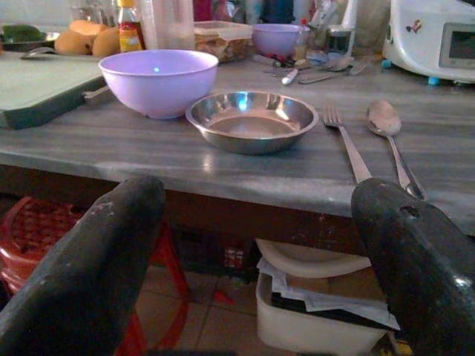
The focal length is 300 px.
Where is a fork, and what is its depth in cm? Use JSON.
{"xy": [332, 120], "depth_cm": 37.6}
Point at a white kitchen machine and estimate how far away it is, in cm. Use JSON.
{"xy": [429, 42], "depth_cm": 53.8}
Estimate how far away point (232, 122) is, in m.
0.36
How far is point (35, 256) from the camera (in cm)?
48.8
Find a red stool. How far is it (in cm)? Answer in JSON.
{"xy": [35, 222], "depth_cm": 55.5}
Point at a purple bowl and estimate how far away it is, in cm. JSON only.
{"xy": [159, 81], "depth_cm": 31.9}
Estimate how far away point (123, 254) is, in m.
0.07
